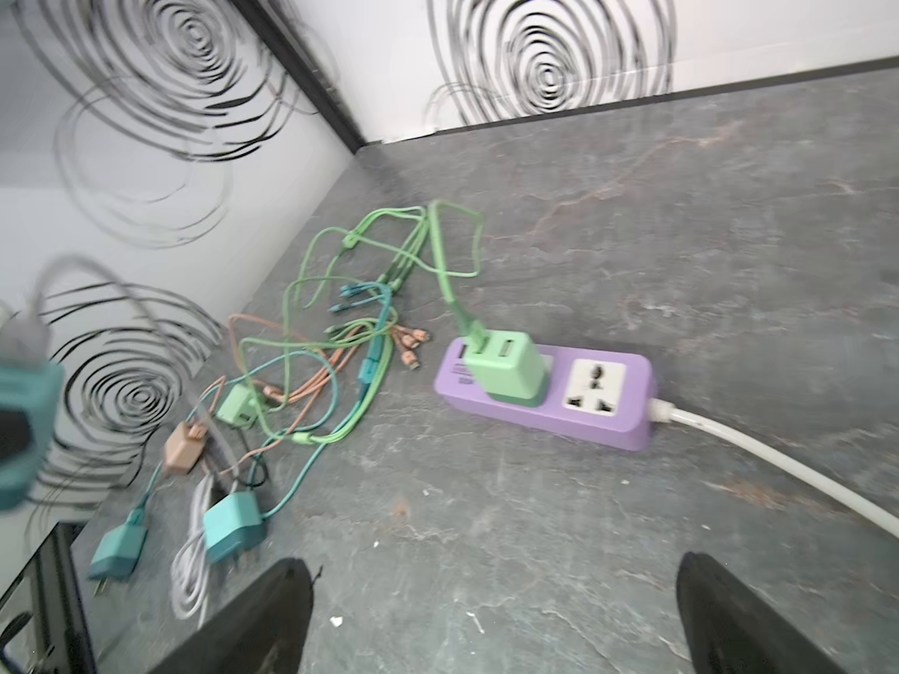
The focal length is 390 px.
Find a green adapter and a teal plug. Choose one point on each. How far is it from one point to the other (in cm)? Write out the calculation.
Green adapter: at (506, 368), depth ~ 23.1 cm
Teal plug: at (233, 519), depth ~ 35.3 cm
Offset in the image plane ~ 27.5 cm
Depth offset = 35.3 - 23.1 = 12.2 cm
Distance = sqrt(offset in the image plane**2 + depth offset**2) = sqrt(27.5**2 + 12.2**2) = 30.1 cm
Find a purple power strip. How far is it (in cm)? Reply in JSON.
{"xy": [620, 431], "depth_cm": 23.1}
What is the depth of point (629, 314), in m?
0.30
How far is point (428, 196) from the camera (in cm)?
52.1
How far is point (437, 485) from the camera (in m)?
0.30
